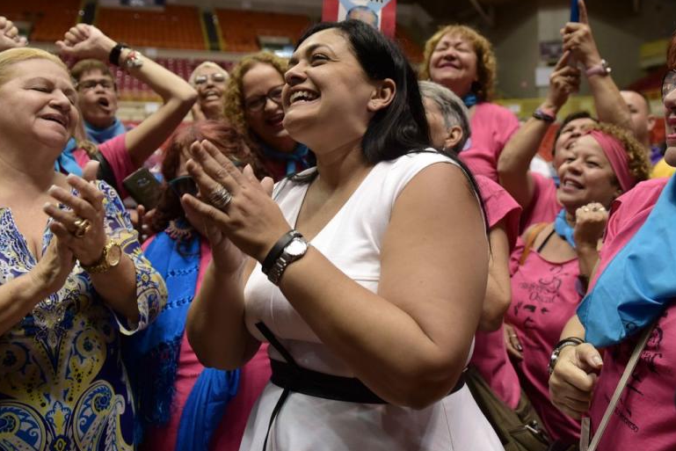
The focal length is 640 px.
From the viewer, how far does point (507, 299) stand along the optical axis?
1649 millimetres

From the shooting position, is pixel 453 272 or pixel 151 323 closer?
pixel 453 272

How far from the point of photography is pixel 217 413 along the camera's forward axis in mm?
1716

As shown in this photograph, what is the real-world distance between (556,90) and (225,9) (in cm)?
1322

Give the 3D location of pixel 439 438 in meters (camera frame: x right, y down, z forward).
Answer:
(0.18, 0.37, 1.12)

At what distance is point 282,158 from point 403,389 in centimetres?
160

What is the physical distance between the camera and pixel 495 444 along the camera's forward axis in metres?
1.22

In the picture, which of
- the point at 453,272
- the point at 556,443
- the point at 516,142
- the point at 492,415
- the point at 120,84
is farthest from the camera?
the point at 120,84

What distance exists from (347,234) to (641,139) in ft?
8.15

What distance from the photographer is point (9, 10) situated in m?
12.7

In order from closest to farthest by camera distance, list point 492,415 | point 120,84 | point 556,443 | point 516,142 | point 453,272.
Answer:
point 453,272 < point 556,443 < point 492,415 < point 516,142 < point 120,84

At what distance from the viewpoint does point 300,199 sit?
54.0 inches

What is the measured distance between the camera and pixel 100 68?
3151 mm

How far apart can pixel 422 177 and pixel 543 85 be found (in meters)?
11.2

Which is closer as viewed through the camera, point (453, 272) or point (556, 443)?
point (453, 272)

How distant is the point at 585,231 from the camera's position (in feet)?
6.15

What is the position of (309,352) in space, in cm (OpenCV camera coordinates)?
(-5, 23, 116)

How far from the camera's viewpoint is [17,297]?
133 centimetres

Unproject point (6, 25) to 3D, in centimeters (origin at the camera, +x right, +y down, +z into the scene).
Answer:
(-114, -69, 219)

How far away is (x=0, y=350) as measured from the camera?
4.69 feet

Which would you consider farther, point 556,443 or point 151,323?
point 151,323

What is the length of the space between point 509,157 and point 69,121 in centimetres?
156

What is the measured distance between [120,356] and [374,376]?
3.08 feet
